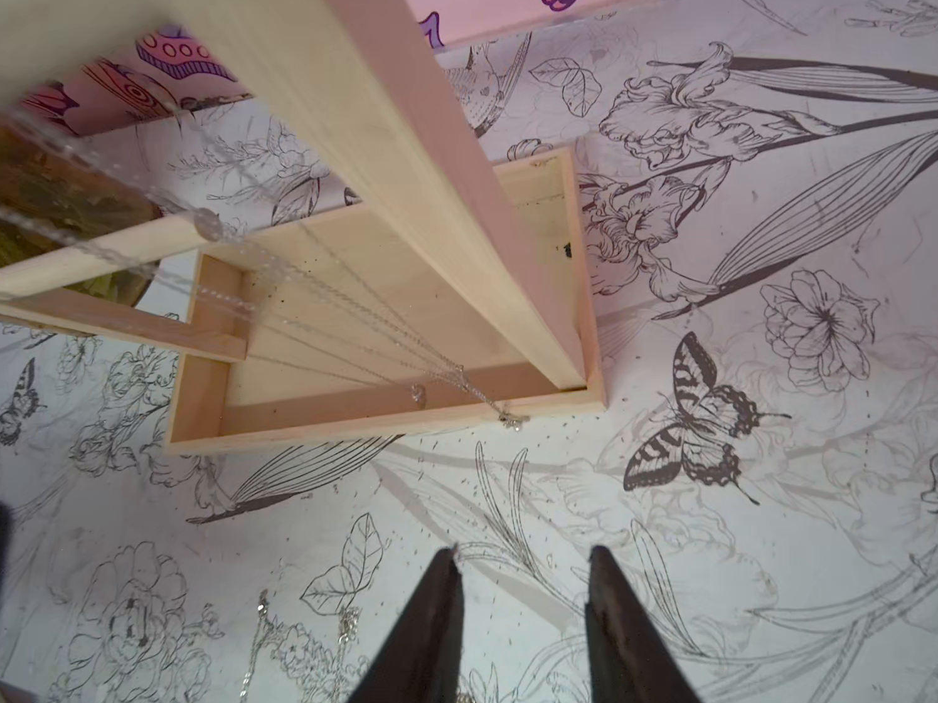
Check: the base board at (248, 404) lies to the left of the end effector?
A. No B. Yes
B

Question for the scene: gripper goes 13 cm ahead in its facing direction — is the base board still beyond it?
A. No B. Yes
B

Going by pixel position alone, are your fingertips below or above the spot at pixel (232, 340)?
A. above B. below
B

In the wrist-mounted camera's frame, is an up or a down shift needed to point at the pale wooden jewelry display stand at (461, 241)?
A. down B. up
B

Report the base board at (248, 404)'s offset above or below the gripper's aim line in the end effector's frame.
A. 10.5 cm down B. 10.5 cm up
A

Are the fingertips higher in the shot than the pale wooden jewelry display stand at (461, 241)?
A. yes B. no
B

